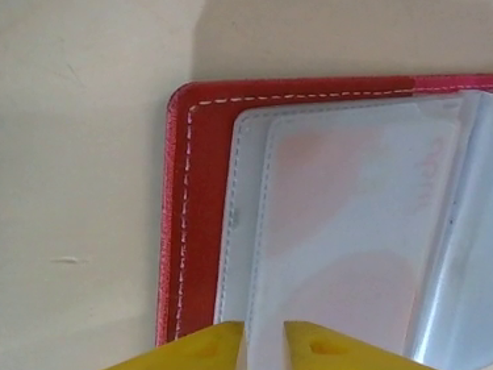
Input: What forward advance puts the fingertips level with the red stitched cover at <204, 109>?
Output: 0.017 metres
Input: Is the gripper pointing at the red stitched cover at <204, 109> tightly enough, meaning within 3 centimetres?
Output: no
